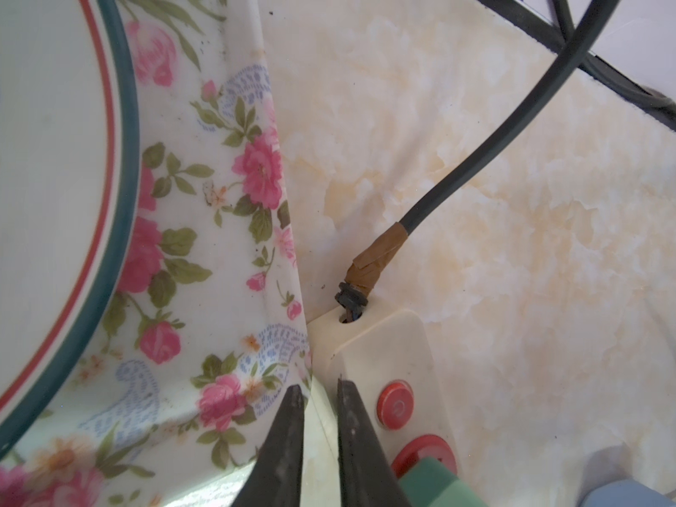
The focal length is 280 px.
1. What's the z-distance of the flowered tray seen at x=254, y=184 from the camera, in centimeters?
10.4 cm
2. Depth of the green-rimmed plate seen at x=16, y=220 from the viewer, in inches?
2.7 in
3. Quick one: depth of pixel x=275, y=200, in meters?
0.099 m
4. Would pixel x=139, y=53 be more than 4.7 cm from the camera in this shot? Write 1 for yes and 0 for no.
1
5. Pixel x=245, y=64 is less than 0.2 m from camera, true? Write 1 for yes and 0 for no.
1
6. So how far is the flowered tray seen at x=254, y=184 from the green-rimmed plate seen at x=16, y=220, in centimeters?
6.7 cm
